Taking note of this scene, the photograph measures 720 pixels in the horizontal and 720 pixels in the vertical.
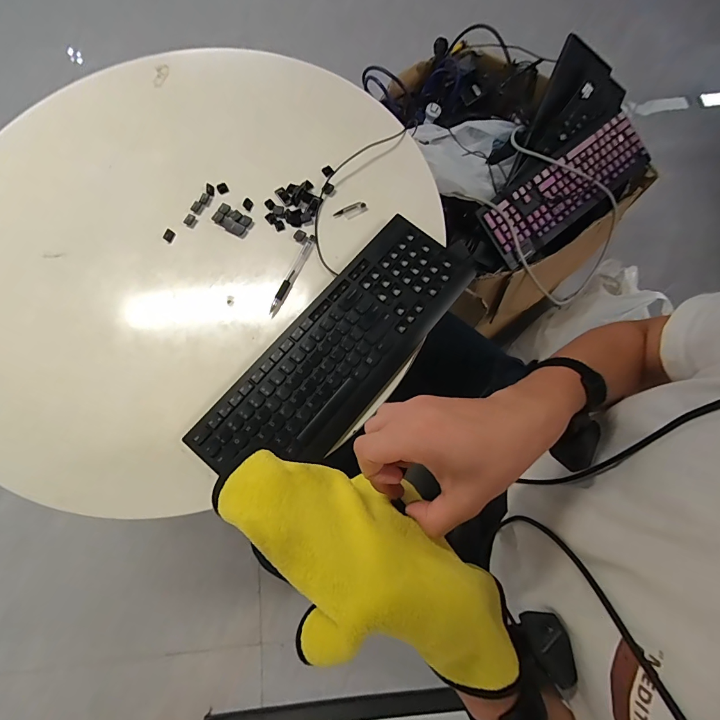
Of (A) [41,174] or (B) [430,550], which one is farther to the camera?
(A) [41,174]

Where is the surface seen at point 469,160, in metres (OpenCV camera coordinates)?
(0.247, -0.448, 0.837)

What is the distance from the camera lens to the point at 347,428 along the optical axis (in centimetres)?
46.7

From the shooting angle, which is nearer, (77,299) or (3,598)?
(77,299)

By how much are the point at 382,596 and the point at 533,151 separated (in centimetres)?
92.1

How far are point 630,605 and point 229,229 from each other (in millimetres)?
601

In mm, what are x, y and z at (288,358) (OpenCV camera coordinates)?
(-92, -2, 477)

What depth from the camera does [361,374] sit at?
18.63 inches

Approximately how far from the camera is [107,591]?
111.9 cm

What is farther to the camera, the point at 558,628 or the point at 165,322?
the point at 165,322

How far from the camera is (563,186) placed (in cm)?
80.6

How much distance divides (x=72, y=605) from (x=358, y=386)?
1215mm

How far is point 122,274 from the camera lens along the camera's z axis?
0.54 metres

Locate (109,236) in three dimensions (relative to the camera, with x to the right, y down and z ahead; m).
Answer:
(-0.374, -0.184, 0.556)

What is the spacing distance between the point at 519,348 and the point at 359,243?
0.73 m

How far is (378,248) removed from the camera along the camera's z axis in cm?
52.5

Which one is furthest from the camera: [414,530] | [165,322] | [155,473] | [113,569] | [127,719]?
[113,569]

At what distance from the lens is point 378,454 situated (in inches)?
10.70

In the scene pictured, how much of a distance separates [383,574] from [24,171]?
29.69 inches

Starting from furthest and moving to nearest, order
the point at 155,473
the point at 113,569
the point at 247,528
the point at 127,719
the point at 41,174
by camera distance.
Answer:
the point at 113,569 > the point at 127,719 > the point at 41,174 > the point at 155,473 > the point at 247,528

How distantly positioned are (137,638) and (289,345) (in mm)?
1108

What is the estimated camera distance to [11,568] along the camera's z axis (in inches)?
43.36

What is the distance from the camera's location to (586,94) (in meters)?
0.87
